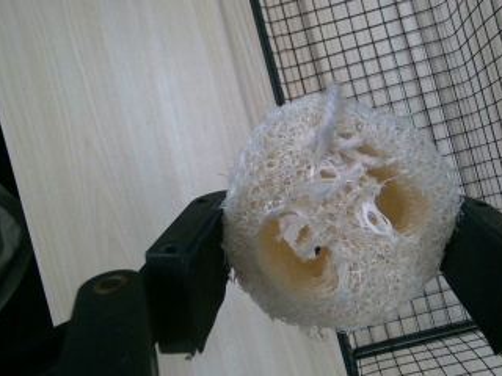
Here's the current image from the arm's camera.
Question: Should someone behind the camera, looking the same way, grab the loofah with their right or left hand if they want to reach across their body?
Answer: left

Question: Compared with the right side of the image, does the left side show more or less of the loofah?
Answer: less

